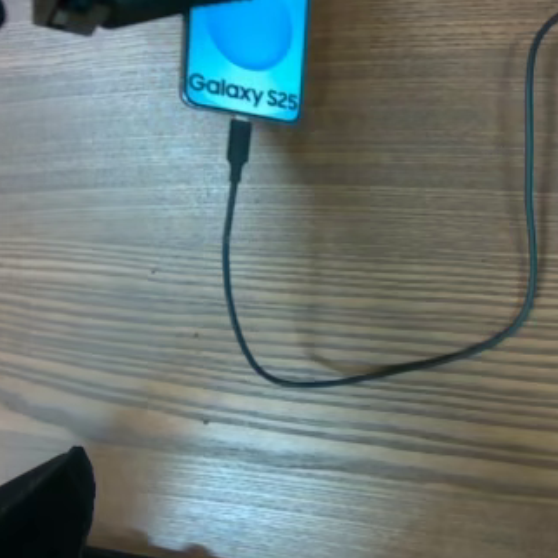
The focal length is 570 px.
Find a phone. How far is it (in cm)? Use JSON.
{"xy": [249, 33], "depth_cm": 31.0}
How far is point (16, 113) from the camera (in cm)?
40.9
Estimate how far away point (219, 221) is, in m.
0.375
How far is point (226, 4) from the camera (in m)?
0.302
